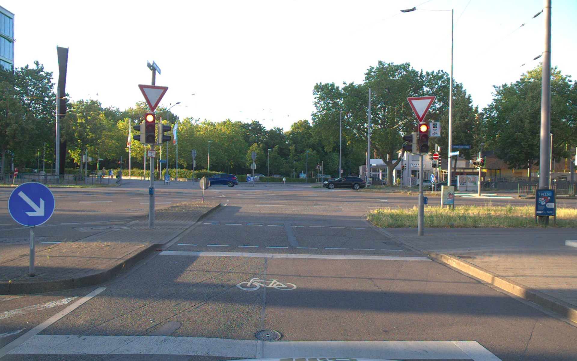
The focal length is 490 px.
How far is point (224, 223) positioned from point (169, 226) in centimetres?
202

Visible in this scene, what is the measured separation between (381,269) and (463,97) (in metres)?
55.2

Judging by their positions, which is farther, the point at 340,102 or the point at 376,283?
the point at 340,102

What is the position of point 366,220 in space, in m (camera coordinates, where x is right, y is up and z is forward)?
(2.84, -1.58, 18.73)

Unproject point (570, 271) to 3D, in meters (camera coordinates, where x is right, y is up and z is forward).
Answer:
(4.49, -1.46, 7.86)

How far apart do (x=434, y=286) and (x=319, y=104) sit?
2475 inches

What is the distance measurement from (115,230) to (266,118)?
2771 cm

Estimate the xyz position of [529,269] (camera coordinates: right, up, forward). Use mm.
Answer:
(3967, -1469, 8164)

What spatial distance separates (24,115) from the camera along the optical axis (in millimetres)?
61497

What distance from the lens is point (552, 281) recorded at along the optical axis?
7.17 meters

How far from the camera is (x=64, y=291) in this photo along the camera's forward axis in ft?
21.4

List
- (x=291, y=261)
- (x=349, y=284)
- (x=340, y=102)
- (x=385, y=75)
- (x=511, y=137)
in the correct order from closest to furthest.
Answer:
(x=349, y=284), (x=291, y=261), (x=511, y=137), (x=385, y=75), (x=340, y=102)

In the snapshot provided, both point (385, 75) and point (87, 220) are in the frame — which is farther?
point (385, 75)

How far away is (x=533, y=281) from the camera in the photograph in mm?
7195

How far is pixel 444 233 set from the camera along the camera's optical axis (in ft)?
47.1

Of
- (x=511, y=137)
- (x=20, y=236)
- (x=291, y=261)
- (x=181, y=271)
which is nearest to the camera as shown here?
(x=181, y=271)

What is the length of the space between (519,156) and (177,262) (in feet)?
197

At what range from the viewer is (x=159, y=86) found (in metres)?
14.0

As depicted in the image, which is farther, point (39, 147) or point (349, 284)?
point (39, 147)

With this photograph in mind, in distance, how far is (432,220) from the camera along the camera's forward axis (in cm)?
1762

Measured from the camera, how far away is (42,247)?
34.5 ft

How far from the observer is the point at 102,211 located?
20.3 meters

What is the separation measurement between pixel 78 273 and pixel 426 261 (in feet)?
20.8
